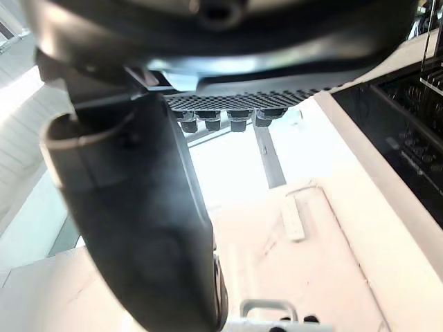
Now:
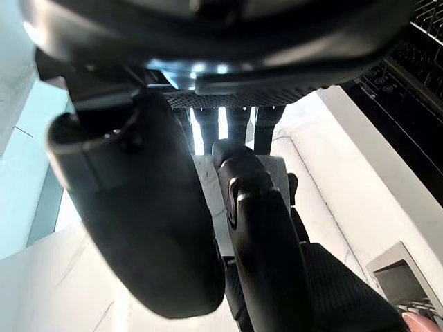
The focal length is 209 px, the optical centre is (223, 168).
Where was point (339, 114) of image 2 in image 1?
[385, 185]
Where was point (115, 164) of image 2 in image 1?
on the gripper
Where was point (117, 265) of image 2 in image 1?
on the gripper
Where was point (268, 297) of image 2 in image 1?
out of view
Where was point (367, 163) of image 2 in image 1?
[417, 244]
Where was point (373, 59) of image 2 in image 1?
on the gripper
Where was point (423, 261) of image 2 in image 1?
out of view
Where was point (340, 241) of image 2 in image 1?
[373, 311]
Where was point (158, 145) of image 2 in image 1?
on the gripper
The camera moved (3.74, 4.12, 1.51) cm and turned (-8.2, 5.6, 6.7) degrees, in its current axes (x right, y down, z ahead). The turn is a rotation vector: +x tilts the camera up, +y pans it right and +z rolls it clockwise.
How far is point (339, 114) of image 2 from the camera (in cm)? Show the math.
In image 1: (385, 185)
Lens distortion: small
With the camera's turn undone = (385, 185) rotated by (8.2, -5.6, -6.7) degrees = (354, 138)
Disparity in y = 138 - 114 = 24 px
Pixels from centre = 138 - 168 = -30 px
Depth = (focal length * move down - pixels from centre * move ahead) / disparity = (209 * 4.12 - (-30) * 1.51) / 24 = (861.08 - (-45.3)) / 24 = 906.38 / 24 = 37.8 cm
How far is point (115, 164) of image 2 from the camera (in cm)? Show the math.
In image 1: it moves with the camera, so can't triangulate
Depth by eye: about 5.0 cm
